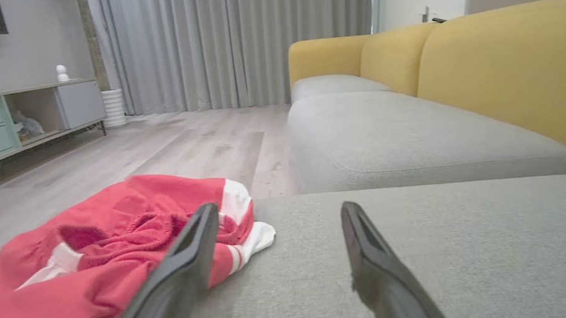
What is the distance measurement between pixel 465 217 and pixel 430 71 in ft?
4.416

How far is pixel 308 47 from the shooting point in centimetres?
282.5

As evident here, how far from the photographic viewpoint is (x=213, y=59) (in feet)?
11.770

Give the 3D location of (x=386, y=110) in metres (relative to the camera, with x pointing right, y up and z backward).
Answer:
(0.333, 0.154, -1.009)

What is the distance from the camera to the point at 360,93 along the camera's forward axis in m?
1.443

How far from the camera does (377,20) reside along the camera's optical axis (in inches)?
127.66

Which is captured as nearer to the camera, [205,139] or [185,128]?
[205,139]

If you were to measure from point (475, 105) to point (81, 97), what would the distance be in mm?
2646

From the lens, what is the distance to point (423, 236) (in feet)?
0.999

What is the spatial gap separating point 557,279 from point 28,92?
9.454 feet

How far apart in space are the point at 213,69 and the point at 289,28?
0.965 metres

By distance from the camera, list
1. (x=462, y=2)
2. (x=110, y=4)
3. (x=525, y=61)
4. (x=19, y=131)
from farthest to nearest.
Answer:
1. (x=110, y=4)
2. (x=19, y=131)
3. (x=462, y=2)
4. (x=525, y=61)

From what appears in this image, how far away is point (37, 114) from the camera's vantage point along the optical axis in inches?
87.22

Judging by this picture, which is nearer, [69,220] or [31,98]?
[69,220]

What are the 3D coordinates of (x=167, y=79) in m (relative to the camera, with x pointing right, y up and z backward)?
(-1.345, 0.917, -3.629)

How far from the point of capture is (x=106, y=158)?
81.26 inches

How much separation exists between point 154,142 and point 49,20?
1464 mm

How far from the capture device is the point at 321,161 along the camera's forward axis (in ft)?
2.577

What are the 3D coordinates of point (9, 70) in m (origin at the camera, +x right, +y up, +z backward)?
(-1.963, 0.642, -2.159)

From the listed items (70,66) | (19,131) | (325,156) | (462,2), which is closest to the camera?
(325,156)

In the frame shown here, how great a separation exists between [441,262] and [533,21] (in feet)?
3.164

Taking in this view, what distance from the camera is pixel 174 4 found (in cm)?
342.3

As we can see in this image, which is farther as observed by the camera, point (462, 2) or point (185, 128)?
point (185, 128)
